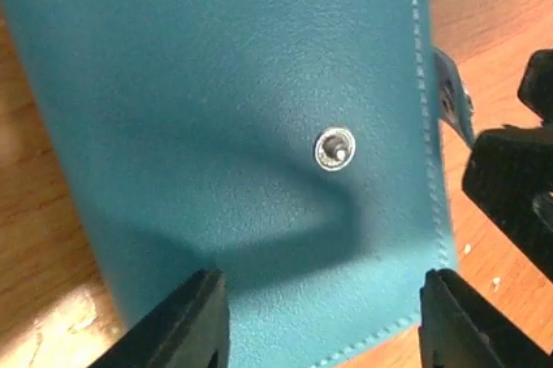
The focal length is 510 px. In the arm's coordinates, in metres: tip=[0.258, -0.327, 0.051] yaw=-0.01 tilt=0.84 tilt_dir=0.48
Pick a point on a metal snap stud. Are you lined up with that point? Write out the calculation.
Metal snap stud: pixel (335, 150)
Where the gripper would land, going straight down: (289, 287)
Offset right in the picture ≈ 0.006 m
Offset up in the picture ≈ 0.027 m
Picture right, in the arm's axes = (cos(yaw), sin(yaw)) = (cos(-0.01), sin(-0.01)) = (1.000, -0.010)
Picture up, in the arm's axes = (-sin(yaw), cos(yaw)) = (0.010, 1.000)
Move = offset right × picture right + offset up × picture up = 0.006 × (1.000, -0.010) + 0.027 × (0.010, 1.000) = (0.006, 0.027) m
New position = tip + move = (0.258, -0.327) + (0.006, 0.027) = (0.264, -0.300) m
Distance to move = √(0.006² + 0.027²) = 0.028 m
Lined up (within 0.02 m)? 0.028 ≥ 0.02, so no
